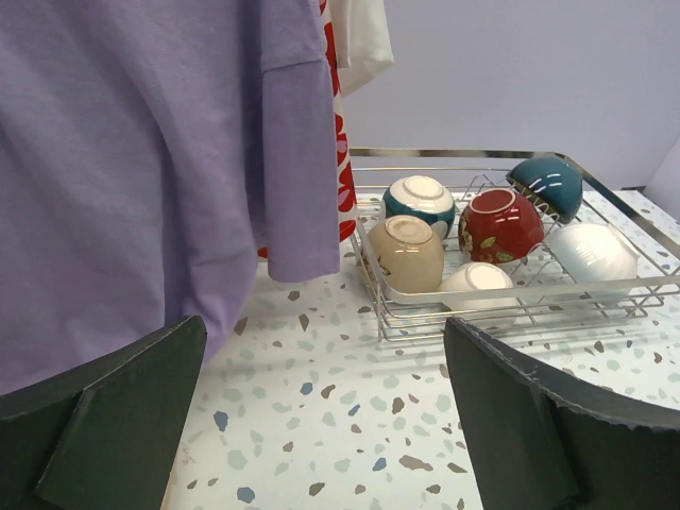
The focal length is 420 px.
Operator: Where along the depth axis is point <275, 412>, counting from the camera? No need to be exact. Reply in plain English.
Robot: The depth of point <275, 412> is 16in.
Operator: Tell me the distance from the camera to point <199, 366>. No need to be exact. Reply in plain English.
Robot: The distance from the camera to point <199, 366> is 6in.
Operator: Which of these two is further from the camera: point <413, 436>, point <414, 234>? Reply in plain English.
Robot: From the camera's viewpoint, the farther of point <413, 436> and point <414, 234> is point <414, 234>.
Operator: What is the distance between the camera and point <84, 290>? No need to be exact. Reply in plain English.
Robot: The camera depth at point <84, 290> is 12in.
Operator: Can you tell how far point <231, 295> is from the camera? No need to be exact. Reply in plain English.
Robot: Along the camera's viewing axis, point <231, 295> is 14in out.
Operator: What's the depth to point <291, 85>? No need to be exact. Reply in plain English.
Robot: Seen from the camera, point <291, 85> lies at a depth of 11in.
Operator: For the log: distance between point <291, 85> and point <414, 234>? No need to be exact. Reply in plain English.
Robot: Point <414, 234> lies at a distance from point <291, 85> of about 11in.
